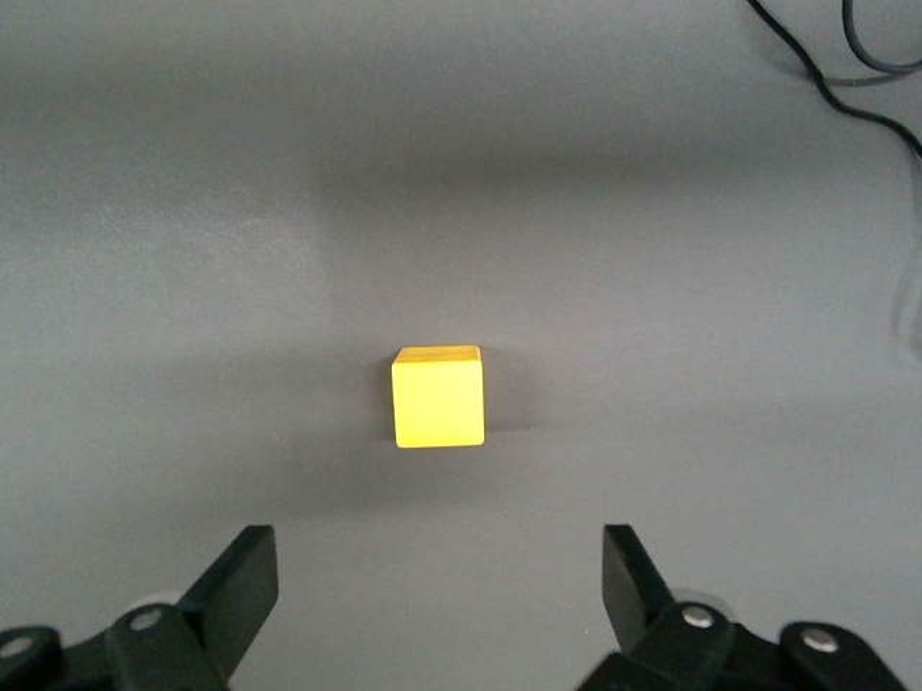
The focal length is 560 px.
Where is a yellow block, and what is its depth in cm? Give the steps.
Position in the image: (437, 380)
Endpoints: (394, 398), (483, 394)
Size in pixels = √((483 - 394)² + (398 - 394)²) = 89 px
Real size ≈ 4.9 cm
Depth = focal length × real size / size in pixels = 560 × 4.9 / 89 = 30.8 cm
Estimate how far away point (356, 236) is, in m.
0.34
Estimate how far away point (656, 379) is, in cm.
36.2
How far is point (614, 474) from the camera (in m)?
0.37
